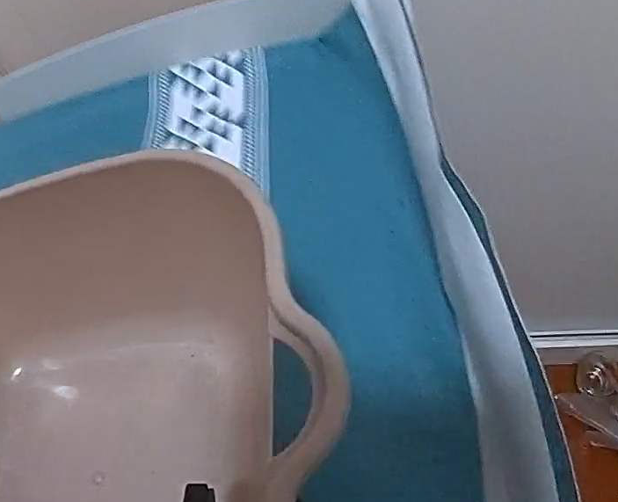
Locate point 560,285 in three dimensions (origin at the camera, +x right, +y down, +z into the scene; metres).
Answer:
(0.381, 0.036, 0.760)

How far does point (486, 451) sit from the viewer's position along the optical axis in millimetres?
161

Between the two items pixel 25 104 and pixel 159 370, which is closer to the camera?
pixel 159 370

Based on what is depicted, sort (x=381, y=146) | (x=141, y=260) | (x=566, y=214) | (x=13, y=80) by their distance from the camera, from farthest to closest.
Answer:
(x=566, y=214) > (x=13, y=80) > (x=381, y=146) > (x=141, y=260)

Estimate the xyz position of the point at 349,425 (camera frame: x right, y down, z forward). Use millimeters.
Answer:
(15, 59, 179)

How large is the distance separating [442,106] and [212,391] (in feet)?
1.48

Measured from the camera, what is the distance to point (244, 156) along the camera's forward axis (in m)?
0.27

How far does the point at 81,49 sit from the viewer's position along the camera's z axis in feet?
1.05

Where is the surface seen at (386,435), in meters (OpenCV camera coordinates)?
(0.027, 0.061, 0.174)

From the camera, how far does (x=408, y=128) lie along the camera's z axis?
22.6 centimetres

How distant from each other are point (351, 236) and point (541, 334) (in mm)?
758

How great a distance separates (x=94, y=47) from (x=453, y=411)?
29.9cm

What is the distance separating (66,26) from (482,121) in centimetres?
120.3

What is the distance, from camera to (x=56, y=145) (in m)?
0.32

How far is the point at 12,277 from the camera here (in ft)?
0.53

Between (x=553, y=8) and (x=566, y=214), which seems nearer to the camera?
(x=553, y=8)

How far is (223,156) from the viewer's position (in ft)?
0.89

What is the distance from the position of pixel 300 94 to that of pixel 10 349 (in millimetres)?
197

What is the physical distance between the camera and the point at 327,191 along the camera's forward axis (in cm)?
24.5

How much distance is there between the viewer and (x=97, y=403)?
168mm

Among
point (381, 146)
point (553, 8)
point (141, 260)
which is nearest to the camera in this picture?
point (141, 260)

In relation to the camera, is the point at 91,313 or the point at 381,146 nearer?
the point at 91,313

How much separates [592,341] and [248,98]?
2.576ft
